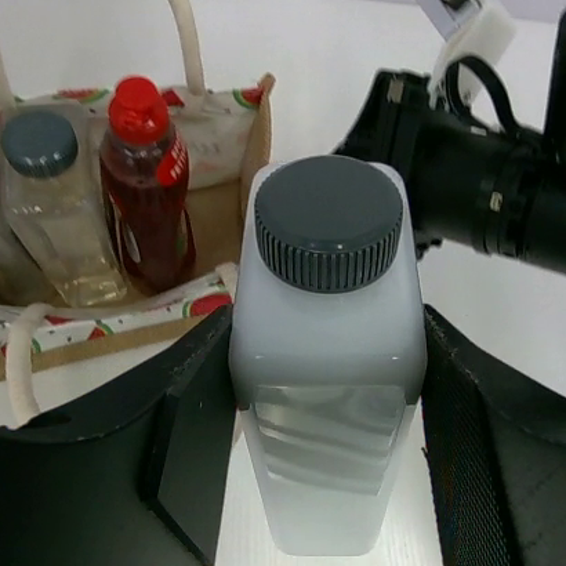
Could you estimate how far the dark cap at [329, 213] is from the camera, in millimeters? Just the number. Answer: 108
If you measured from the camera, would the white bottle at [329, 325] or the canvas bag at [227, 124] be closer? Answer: white bottle
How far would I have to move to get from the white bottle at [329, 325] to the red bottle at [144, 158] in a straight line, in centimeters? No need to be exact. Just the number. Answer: 21
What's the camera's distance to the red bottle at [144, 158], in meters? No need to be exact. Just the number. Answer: 0.29
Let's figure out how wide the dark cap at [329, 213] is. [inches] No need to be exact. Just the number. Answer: 1
